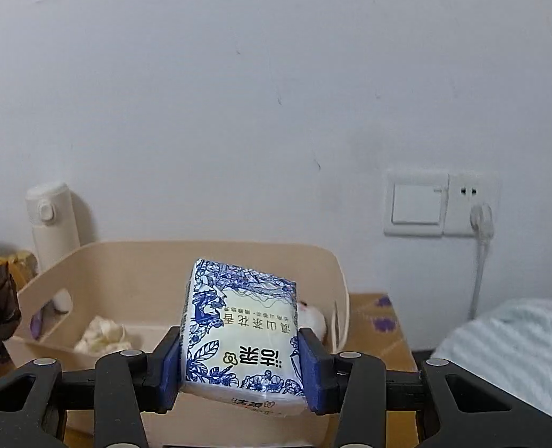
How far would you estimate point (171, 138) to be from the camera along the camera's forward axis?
49.3cm

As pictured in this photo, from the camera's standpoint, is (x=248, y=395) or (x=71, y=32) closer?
(x=248, y=395)

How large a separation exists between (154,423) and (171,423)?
16 mm

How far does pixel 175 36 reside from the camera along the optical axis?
1.471 ft

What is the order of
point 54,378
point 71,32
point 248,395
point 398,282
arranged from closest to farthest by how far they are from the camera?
point 54,378
point 248,395
point 71,32
point 398,282

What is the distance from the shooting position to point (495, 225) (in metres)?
0.521

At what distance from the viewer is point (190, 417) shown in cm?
25.6

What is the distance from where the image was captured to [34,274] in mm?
557

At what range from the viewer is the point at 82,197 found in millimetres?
520

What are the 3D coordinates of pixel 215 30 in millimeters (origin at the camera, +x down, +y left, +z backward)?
(-240, 70, -447)

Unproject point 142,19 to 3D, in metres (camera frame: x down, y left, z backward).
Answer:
(-0.263, 0.164, -0.440)

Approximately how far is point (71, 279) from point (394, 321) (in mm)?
399

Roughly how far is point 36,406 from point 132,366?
0.032 metres

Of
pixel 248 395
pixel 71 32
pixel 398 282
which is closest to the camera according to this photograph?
pixel 248 395

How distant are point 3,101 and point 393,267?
62.1 centimetres

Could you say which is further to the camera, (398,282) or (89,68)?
(398,282)

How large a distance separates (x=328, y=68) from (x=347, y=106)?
0.173 ft

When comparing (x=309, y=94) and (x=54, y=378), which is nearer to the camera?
(x=54, y=378)

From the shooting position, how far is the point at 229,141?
0.495 m

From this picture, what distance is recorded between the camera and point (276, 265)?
0.428 meters

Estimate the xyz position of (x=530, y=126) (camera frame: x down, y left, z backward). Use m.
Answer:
(-0.142, -0.367, -0.474)

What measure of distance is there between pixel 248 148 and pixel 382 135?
17.1 centimetres

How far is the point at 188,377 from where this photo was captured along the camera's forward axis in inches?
4.39
